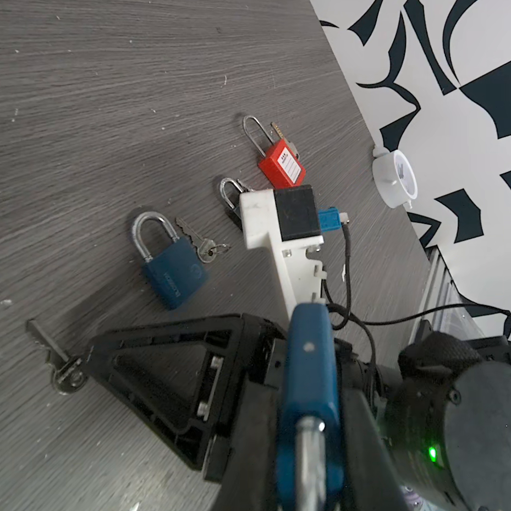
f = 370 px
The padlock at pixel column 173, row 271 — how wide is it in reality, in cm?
Roughly 3.7 centimeters.
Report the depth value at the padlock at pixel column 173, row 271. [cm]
Approximately 25.2 centimeters.
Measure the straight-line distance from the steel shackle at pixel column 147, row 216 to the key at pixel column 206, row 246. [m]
I'd say 0.054 meters.
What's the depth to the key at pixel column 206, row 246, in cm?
I'd say 29.9 centimeters.
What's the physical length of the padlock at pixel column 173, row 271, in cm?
My estimate is 6.4 centimeters.
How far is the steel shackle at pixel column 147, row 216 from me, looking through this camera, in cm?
It's about 26.3 centimeters away.
